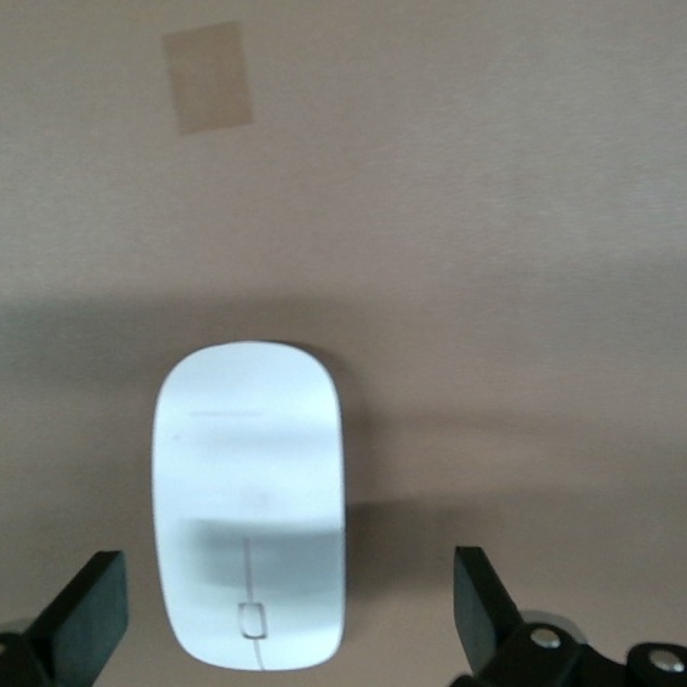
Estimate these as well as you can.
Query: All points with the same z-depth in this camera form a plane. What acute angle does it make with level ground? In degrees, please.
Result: 9 deg
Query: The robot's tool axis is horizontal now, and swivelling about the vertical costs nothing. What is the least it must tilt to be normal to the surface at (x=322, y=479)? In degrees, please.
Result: 84 deg
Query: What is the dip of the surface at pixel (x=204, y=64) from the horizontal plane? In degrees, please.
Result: 0 deg
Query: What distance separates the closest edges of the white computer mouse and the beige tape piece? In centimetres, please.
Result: 6.4cm
